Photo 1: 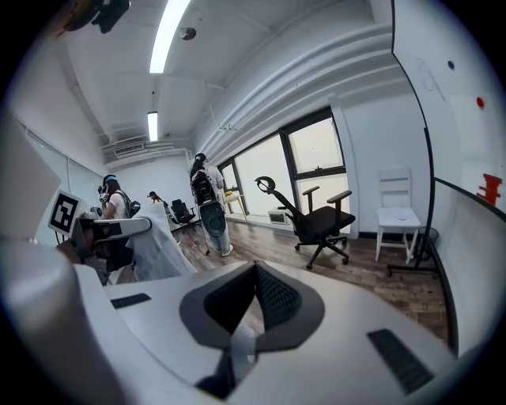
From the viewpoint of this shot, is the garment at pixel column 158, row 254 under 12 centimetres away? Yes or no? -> no
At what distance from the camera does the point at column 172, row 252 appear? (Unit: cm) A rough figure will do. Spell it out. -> twenty-one centimetres
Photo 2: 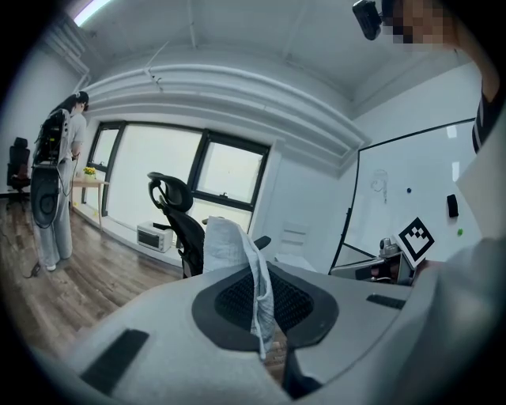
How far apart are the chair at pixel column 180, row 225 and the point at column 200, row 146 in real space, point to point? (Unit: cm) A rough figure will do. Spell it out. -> one hundred thirty-two centimetres
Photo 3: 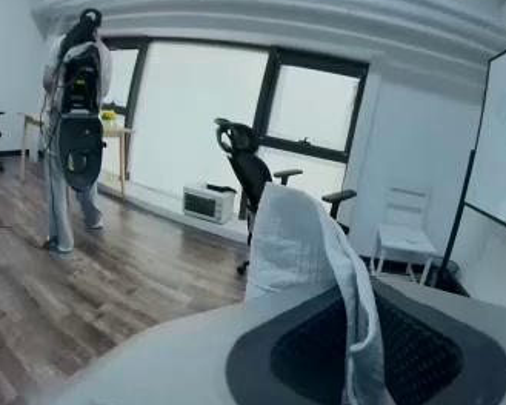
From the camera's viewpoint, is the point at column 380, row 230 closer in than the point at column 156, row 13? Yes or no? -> yes
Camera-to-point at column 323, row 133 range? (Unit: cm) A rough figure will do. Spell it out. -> one hundred ninety-six centimetres
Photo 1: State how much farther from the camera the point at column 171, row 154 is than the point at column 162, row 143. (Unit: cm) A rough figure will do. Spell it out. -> fifty-two centimetres
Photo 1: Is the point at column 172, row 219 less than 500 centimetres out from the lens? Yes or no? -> yes
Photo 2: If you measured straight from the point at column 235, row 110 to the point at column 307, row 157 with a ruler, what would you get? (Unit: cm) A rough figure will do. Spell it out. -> one hundred five centimetres
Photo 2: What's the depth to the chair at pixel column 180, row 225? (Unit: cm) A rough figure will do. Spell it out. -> forty-six centimetres
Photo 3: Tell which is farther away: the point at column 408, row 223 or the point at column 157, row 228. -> the point at column 157, row 228
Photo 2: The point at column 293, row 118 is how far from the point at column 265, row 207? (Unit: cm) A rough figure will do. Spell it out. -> one hundred seven centimetres
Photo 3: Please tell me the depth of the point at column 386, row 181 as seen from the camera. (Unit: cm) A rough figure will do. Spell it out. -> one hundred fifty-seven centimetres
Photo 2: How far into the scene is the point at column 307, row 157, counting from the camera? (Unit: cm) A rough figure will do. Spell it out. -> one hundred thirty-nine centimetres
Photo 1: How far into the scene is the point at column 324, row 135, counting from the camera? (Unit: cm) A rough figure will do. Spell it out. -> one hundred forty-two centimetres
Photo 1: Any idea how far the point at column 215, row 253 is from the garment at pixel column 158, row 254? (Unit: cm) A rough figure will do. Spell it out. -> one hundred eighty-nine centimetres
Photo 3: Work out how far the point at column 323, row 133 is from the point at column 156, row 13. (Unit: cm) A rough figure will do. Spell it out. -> two hundred thirteen centimetres
